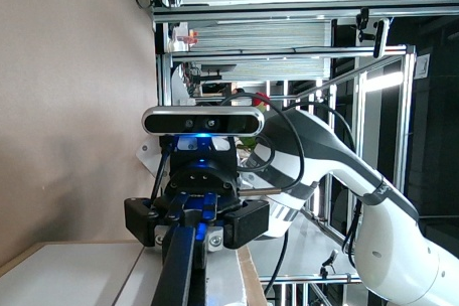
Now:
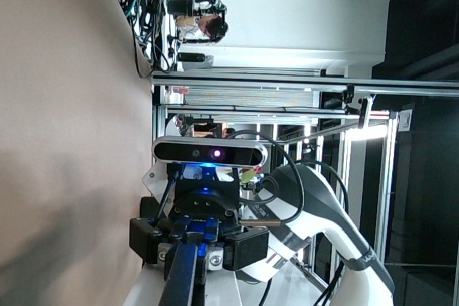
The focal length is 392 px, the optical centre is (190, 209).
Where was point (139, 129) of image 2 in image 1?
[142, 65]
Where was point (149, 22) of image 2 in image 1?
out of view
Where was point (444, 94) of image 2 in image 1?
out of view
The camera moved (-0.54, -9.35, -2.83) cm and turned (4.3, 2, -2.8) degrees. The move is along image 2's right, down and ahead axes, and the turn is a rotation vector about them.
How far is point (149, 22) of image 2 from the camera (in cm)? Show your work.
Same point in image 1: out of view, so can't triangulate
Estimated depth ~ 114.5 cm
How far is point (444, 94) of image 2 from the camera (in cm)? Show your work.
Same point in image 1: out of view, so can't triangulate
Estimated depth ~ 136.6 cm
